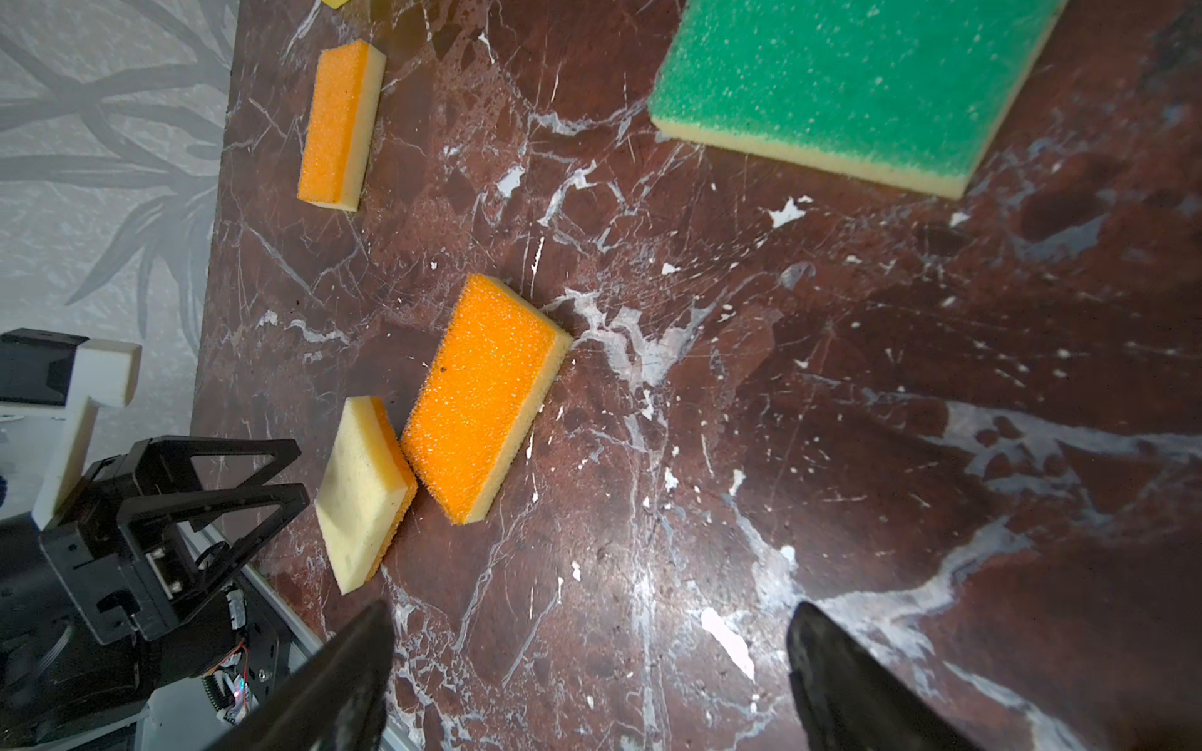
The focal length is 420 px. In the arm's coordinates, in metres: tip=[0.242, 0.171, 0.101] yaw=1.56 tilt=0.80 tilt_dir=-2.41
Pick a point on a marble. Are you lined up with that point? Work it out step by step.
Marble: pixel (874, 400)
Spot straight below the gripper: (721, 531)
Gap right in the picture ~ 0.054 m
Gap up in the picture ~ 0.049 m
Picture right, in the arm's axes = (cos(yaw), sin(yaw)) = (cos(1.56), sin(1.56)) = (0.011, 1.000)
Picture up, in the arm's axes = (-sin(yaw), cos(yaw)) = (-1.000, 0.011)
Move = gap right * picture right + gap up * picture up = 0.054 * (0.011, 1.000) + 0.049 * (-1.000, 0.011) = (-0.048, 0.055) m
Target = tip + move = (0.242, 0.171) + (-0.048, 0.055) = (0.194, 0.226) m
Distance to move = sqrt((-0.048)**2 + 0.055**2) = 0.073 m
Lined up (within 0.02 m)? 0.073 >= 0.02, so no
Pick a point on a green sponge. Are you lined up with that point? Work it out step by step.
Green sponge: pixel (870, 89)
Spot straight below the gripper: (721, 531)
Gap right in the picture ~ 0.058 m
Gap up in the picture ~ 0.140 m
Picture right, in the arm's axes = (cos(yaw), sin(yaw)) = (cos(1.56), sin(1.56)) = (0.011, 1.000)
Picture up, in the arm's axes = (-sin(yaw), cos(yaw)) = (-1.000, 0.011)
Move = gap right * picture right + gap up * picture up = 0.058 * (0.011, 1.000) + 0.140 * (-1.000, 0.011) = (-0.139, 0.060) m
Target = tip + move = (0.242, 0.171) + (-0.139, 0.060) = (0.103, 0.231) m
Distance to move = sqrt((-0.139)**2 + 0.060**2) = 0.151 m
Lined up (within 0.02 m)? 0.151 >= 0.02, so no
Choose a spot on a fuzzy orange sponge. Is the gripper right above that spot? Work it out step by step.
Fuzzy orange sponge: pixel (503, 350)
Spot straight below the gripper: (721, 531)
Gap right in the picture ~ -0.104 m
Gap up in the picture ~ 0.076 m
Picture right, in the arm's axes = (cos(yaw), sin(yaw)) = (cos(1.56), sin(1.56)) = (0.011, 1.000)
Picture up, in the arm's axes = (-sin(yaw), cos(yaw)) = (-1.000, 0.011)
Move = gap right * picture right + gap up * picture up = -0.104 * (0.011, 1.000) + 0.076 * (-1.000, 0.011) = (-0.077, -0.103) m
Target = tip + move = (0.242, 0.171) + (-0.077, -0.103) = (0.165, 0.068) m
Distance to move = sqrt((-0.077)**2 + (-0.103)**2) = 0.129 m
Lined up (within 0.02 m)? 0.129 >= 0.02, so no
